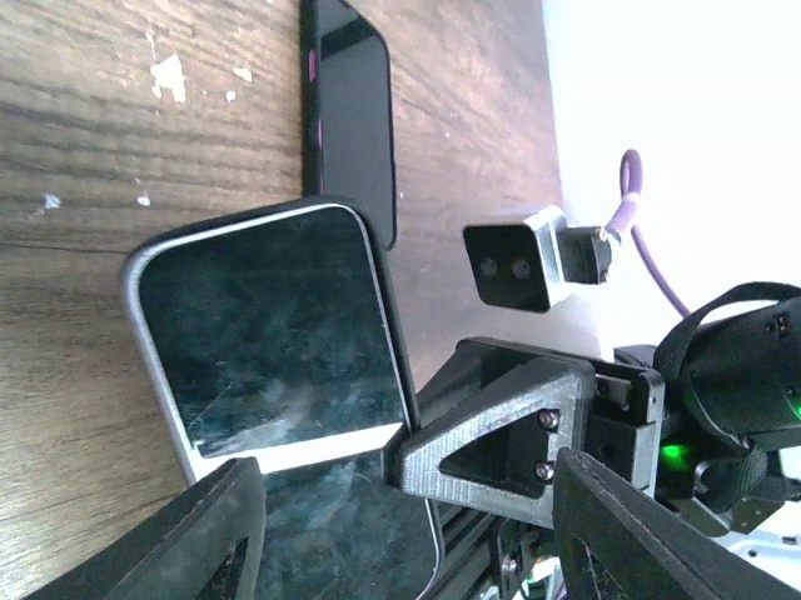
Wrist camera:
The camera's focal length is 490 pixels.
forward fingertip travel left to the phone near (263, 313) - 0.050 m
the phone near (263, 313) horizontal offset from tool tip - 0.040 m to the left
